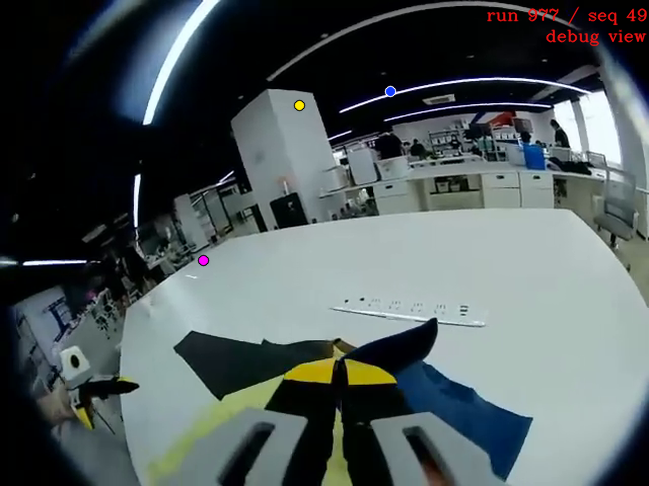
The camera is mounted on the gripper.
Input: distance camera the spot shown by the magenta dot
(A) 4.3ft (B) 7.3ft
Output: A
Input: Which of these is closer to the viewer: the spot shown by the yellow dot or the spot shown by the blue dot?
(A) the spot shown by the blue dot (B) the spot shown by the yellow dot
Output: B
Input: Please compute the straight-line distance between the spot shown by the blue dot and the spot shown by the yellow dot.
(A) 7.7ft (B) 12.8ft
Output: A
